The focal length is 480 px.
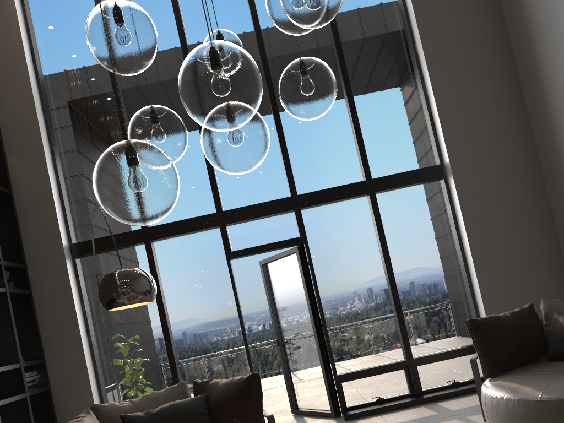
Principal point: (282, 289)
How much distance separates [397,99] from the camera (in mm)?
5543

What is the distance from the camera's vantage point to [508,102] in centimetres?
527

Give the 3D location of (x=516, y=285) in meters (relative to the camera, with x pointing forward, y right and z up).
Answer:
(5.18, 2.52, 0.05)

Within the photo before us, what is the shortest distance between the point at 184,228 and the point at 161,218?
4093mm

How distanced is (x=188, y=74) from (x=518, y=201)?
15.9 ft

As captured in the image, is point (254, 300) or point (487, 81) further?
point (254, 300)

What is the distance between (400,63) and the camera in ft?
18.3

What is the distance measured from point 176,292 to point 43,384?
168 cm

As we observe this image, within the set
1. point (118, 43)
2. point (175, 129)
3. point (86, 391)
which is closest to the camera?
point (118, 43)

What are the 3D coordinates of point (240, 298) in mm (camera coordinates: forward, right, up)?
(22958, -1980, -420)

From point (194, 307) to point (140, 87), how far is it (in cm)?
260

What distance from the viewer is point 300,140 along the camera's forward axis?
5.52 meters

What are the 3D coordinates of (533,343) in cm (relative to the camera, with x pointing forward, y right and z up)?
(403, 210, -45)

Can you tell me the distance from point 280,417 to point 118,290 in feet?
12.7

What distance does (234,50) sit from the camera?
1.29 metres

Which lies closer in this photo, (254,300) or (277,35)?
(277,35)

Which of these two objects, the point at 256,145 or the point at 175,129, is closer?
the point at 256,145

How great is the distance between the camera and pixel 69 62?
5.57 m

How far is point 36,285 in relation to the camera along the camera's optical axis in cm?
518

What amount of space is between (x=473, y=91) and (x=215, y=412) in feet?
14.3

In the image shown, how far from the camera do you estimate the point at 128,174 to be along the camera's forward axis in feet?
4.11

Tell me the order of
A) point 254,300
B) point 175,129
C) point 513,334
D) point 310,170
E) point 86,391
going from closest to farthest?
point 175,129
point 513,334
point 86,391
point 310,170
point 254,300

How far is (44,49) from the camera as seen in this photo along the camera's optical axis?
5.58 m
